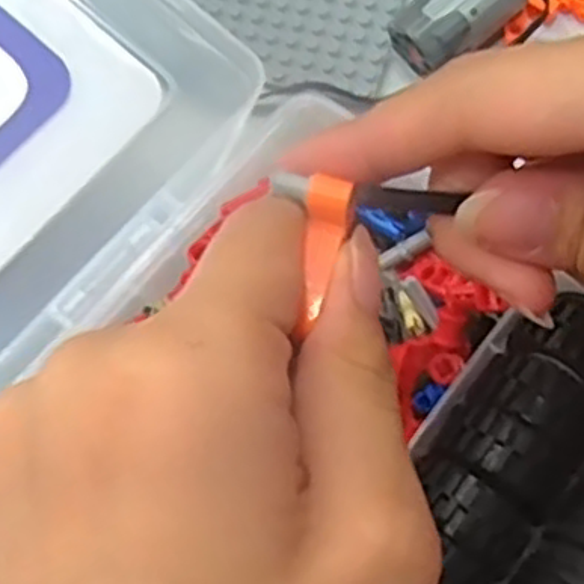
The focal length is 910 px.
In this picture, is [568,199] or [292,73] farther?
[292,73]

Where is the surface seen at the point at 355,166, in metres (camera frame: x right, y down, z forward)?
(0.012, -0.024, 0.174)

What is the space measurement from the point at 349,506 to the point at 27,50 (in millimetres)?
159

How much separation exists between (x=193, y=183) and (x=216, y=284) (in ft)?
0.303

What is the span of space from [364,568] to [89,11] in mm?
171

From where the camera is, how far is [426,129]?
0.534 ft

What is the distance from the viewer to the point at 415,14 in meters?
0.313

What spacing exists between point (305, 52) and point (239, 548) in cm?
23.3

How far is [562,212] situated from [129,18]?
0.136 m

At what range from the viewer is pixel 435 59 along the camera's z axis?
31.2 centimetres

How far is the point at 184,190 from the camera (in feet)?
0.772

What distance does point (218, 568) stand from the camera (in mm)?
135

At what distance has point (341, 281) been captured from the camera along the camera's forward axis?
6.92 inches

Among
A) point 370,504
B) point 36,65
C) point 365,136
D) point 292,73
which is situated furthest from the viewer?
point 292,73

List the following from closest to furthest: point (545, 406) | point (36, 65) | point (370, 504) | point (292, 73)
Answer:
1. point (370, 504)
2. point (545, 406)
3. point (36, 65)
4. point (292, 73)

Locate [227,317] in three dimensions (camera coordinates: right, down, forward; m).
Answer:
(-0.010, 0.004, 0.144)

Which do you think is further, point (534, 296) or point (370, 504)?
point (534, 296)

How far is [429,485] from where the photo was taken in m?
0.204

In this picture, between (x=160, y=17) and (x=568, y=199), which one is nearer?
(x=568, y=199)

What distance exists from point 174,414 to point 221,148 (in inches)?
4.66

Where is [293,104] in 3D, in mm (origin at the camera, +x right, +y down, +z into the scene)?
(0, -49, 238)

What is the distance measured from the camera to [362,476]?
150mm

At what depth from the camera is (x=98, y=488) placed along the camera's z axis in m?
0.137
